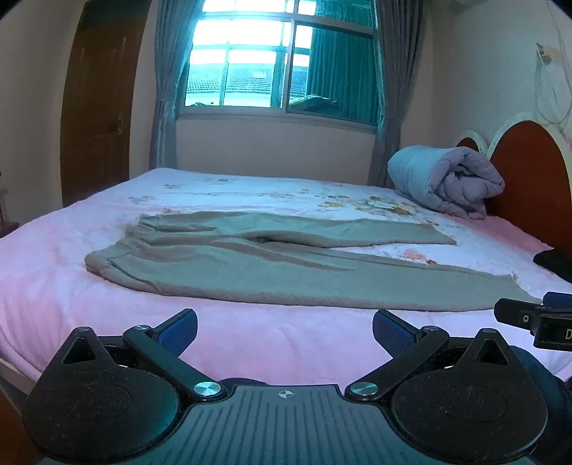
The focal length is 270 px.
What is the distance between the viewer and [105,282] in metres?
0.334

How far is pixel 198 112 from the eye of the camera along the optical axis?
175.7 cm

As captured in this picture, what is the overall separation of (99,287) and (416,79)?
2431 mm

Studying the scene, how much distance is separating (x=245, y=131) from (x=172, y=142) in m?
0.552

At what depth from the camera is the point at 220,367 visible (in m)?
0.238

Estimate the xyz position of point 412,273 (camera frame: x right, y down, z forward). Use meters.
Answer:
(0.244, 0.048, 0.478)

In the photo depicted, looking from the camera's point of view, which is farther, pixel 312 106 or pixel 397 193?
pixel 312 106

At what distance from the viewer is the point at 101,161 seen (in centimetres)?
176.0

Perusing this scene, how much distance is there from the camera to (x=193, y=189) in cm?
104.2

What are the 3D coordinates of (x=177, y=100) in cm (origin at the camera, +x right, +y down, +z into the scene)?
(-83.8, -113.5, 170.7)

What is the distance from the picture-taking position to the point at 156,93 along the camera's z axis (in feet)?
5.041

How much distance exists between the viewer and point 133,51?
144.1 centimetres

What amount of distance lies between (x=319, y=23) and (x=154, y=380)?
2.392 metres

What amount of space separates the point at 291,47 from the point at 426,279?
2.060 m

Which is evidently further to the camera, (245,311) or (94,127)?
(94,127)

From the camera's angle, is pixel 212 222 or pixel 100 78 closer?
pixel 212 222

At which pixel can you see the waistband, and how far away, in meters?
[118, 246], 0.427 meters

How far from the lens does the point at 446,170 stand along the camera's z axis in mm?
1004
